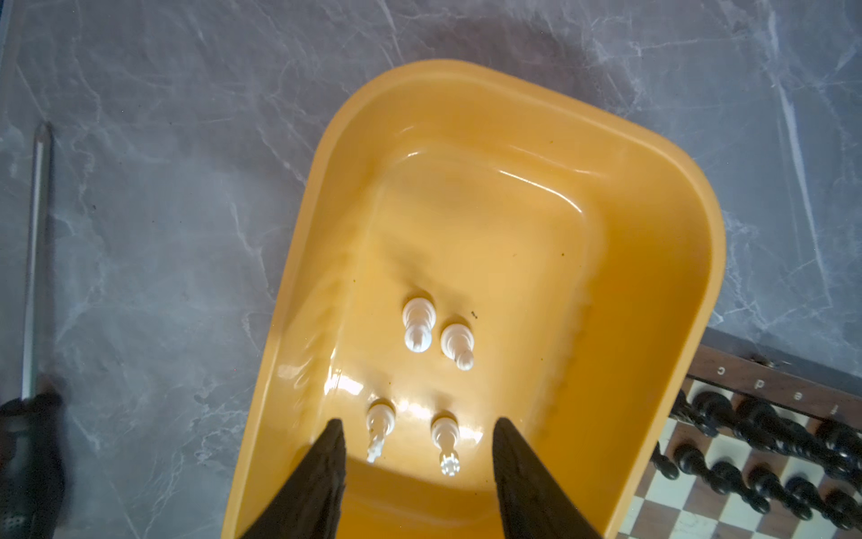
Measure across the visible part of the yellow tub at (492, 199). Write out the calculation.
Real size ≈ 16.5 cm
Opposite edges: (281, 283), (678, 386)
Size in pixels = sqrt((678 - 281)^2 + (386 - 283)^2) = 410 px
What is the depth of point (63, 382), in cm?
19.0
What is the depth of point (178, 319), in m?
0.186
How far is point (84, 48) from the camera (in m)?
0.165
